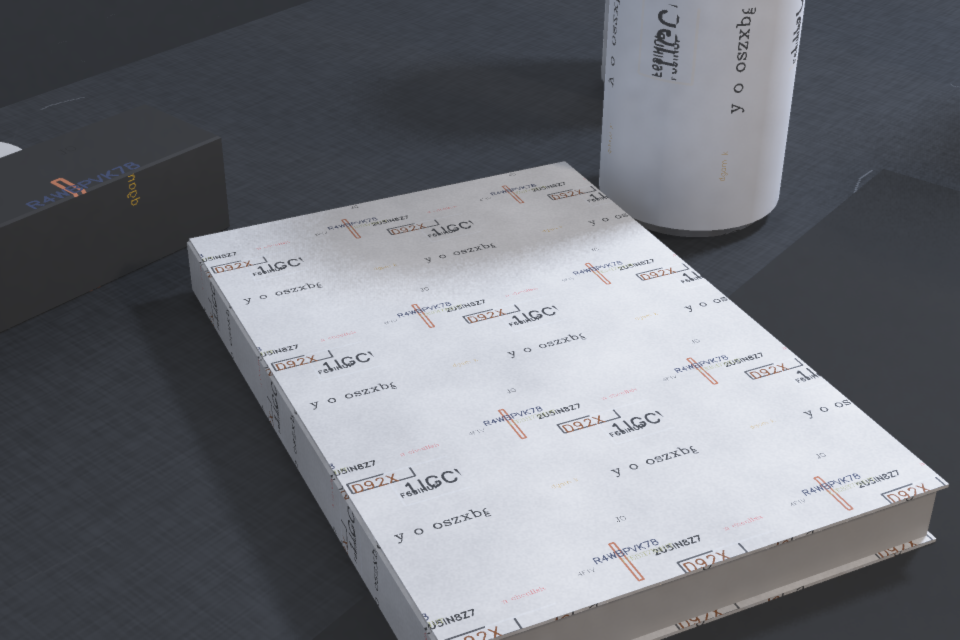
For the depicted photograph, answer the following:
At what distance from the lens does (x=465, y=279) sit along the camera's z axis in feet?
1.465

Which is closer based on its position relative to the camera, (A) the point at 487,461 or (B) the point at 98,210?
(A) the point at 487,461

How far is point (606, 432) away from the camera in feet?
1.244

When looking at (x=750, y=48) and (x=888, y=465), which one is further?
(x=750, y=48)

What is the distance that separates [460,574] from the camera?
0.332 metres

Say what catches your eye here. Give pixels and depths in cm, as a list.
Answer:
- book (548, 416): 38.5 cm

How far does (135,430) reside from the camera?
412 mm

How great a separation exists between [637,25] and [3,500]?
251 mm

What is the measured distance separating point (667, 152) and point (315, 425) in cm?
17.7

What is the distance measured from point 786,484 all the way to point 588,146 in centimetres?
24.5

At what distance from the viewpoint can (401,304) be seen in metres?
0.434

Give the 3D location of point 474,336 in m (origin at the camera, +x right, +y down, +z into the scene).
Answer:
(-0.002, 0.005, 0.419)

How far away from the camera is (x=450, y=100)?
0.615m

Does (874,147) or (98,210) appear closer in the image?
(98,210)

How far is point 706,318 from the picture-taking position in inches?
16.86

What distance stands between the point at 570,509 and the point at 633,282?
11.3 cm

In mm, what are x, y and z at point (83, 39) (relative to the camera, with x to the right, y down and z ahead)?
(-778, -551, 2792)

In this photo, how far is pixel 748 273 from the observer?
49.1 cm
